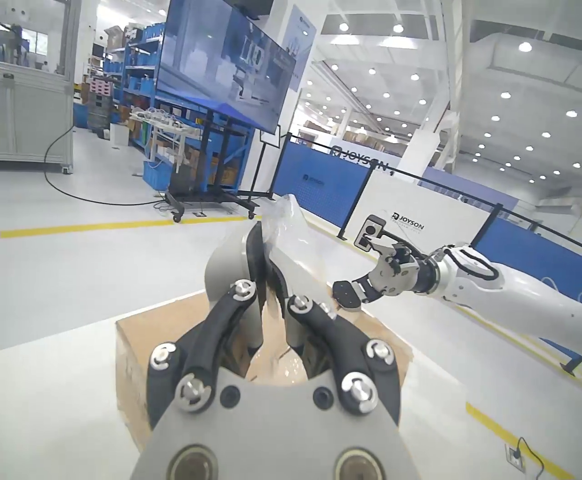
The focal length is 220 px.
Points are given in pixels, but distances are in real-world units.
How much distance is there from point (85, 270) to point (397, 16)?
5.645 metres

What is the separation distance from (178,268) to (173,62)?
153.2 centimetres

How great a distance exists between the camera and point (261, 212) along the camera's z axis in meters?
3.213

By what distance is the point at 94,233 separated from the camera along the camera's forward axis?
1.521 meters

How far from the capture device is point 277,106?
245.3 cm

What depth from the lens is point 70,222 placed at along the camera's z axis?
5.035 ft

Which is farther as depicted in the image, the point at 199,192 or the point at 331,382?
the point at 199,192

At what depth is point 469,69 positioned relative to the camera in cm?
389.8

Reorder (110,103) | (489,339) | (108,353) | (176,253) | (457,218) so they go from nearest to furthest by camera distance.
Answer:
(108,353) → (176,253) → (489,339) → (457,218) → (110,103)

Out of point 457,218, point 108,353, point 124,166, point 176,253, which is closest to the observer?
point 108,353

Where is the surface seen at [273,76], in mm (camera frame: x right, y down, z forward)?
(-53, -1754, 2210)

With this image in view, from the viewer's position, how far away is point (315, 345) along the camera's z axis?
79 millimetres

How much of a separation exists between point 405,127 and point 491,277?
6374mm

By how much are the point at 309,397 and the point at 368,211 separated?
3.187 metres

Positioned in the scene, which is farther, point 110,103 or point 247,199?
point 110,103

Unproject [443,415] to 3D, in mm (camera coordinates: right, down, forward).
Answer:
(351, 365, 427)

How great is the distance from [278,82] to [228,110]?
2.287 ft

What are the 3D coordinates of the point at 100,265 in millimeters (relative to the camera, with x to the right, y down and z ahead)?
(-1077, 132, 1278)

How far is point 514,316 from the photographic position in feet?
1.068

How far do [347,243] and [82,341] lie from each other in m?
3.142

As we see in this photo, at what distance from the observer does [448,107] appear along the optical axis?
453.3cm

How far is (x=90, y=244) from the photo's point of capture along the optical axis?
55.51 inches

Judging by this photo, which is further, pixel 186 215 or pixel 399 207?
pixel 399 207
